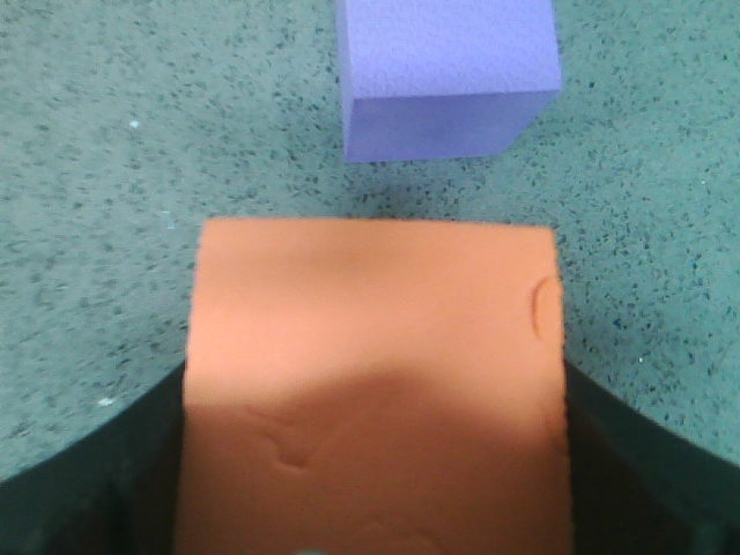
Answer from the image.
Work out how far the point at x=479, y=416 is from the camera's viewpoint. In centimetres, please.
Roughly 9.0 centimetres from the viewpoint.
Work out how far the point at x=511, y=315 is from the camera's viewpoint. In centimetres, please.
Maybe 9.3 centimetres.
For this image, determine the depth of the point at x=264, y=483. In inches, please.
Depth: 3.4 inches.
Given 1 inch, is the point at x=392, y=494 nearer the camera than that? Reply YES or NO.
NO
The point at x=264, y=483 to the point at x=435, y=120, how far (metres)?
It's about 0.126 metres.
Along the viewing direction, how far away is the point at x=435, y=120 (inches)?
Depth: 7.1 inches.
